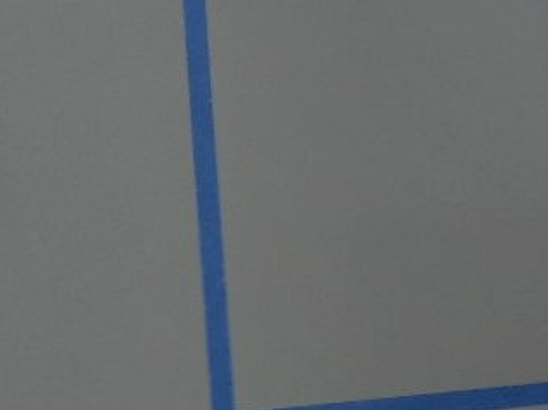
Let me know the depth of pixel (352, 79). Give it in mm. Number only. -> 363
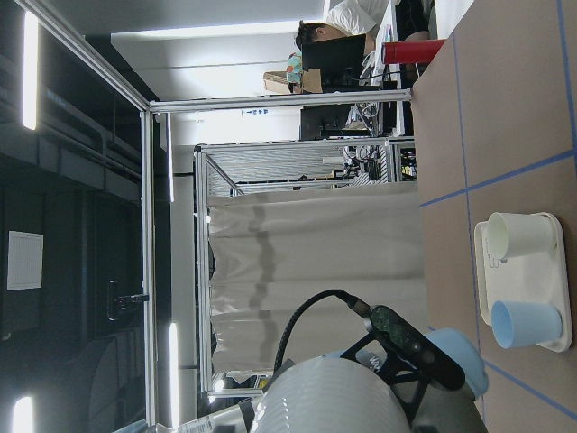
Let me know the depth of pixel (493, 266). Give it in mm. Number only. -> 882
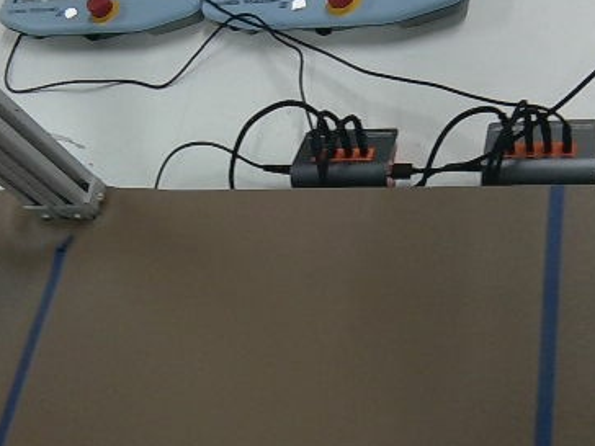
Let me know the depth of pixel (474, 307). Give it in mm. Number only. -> 510
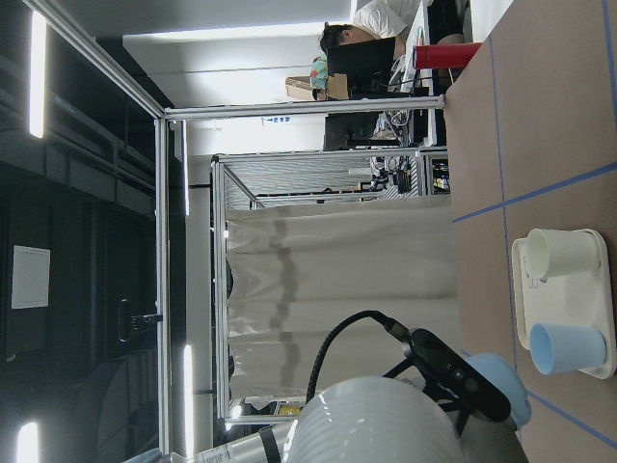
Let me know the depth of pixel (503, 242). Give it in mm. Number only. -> 1010
